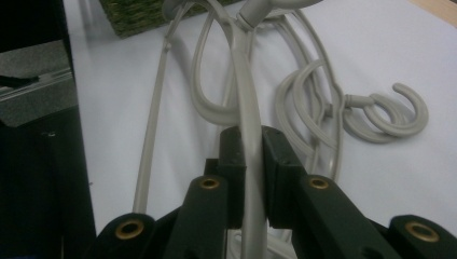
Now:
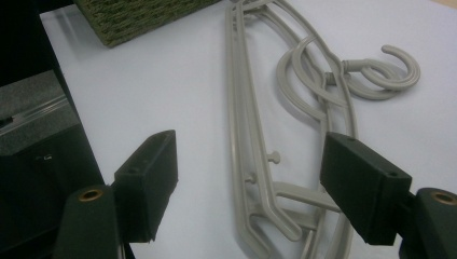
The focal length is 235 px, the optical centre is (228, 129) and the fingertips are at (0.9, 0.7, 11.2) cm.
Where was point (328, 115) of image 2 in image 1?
[316, 152]
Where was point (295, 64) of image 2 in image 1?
[296, 89]
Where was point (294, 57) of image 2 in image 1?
[297, 82]
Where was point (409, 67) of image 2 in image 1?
[416, 112]
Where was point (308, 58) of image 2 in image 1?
[313, 84]
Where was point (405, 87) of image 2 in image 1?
[406, 135]
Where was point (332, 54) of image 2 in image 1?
[337, 85]
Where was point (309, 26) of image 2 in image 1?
[322, 48]
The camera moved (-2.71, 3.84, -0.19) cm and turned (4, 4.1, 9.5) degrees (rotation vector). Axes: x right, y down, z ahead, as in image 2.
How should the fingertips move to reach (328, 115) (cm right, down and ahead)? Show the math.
Match in image 1: (316, 152)
Lens distortion: small
Without the rotation = (316, 152) rotated by (-4, -4.1, -9.5) degrees = (302, 155)
Shift in y = 155 - 115 = 40 px
Pixels from centre = 155 - 129 = 26 px
Depth = (focal length * move down - pixels from centre * move ahead) / shift = (235 * 3.84 - 26 * (-0.19)) / 40 = (902.4 - (-4.94)) / 40 = 907.34 / 40 = 22.7 cm
Right of the camera = (x - centre x) * depth / focal length = (328 - 228) * 22.7 / 235 = 9.7 cm
Down from the camera = (y - centre y) * depth / focal length = (115 - 129) * 22.7 / 235 = -1.4 cm
Offset = (right, down, depth) - fingertips = (9.7, -1.4, 22.7) - (0.9, 0.7, 11.2) = (8.8, -2.1, 11.5) cm
Would closing now pinch that exact spot? no
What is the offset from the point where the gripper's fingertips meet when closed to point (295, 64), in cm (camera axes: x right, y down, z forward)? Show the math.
Match in image 1: (296, 89)
Lens distortion: small
Without the rotation = (296, 89) rotated by (-4, -4.1, -9.5) degrees = (272, 97)
Shift in y = 97 - 64 = 33 px
Pixels from centre = 97 - 129 = -32 px
Depth = (focal length * move down - pixels from centre * move ahead) / shift = (235 * 3.84 - (-32) * (-0.19)) / 33 = (902.4 - 6.08) / 33 = 896.32 / 33 = 27.2 cm
Right of the camera ~ 7.9 cm
Down from the camera ~ -7.6 cm
Offset = (right, down, depth) - fingertips = (7.9, -7.6, 27.2) - (0.9, 0.7, 11.2) = (7.0, -8.3, 16.0) cm
Would closing now pinch that exact spot? no
